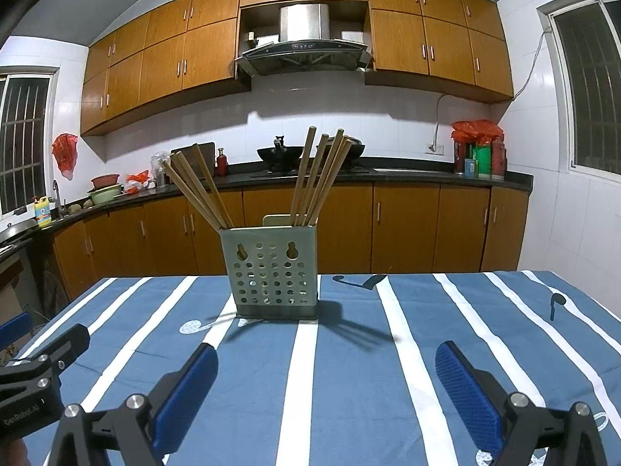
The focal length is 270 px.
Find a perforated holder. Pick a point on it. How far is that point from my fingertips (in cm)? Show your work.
Where the fingertips would meet: pixel (329, 345), depth: about 12.9 cm
Perforated holder: pixel (270, 260), depth: about 35.0 cm
Forward = object depth - fingertip depth = 35.0 - 12.9 = 22.1 cm
Right of the fingertips: about -7.8 cm
Down from the fingertips: about -5.2 cm
Total distance = sqrt(forward^2 + right^2 + down^2) = sqrt(22.1^2 + (-7.8)^2 + (-5.2)^2) = 24.0 cm
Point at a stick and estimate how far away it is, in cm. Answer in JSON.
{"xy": [172, 173], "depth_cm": 25.2}
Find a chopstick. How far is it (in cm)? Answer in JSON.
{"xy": [301, 173], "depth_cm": 27.3}
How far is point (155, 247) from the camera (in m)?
1.556
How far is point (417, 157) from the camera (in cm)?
187.2
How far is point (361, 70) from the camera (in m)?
1.598
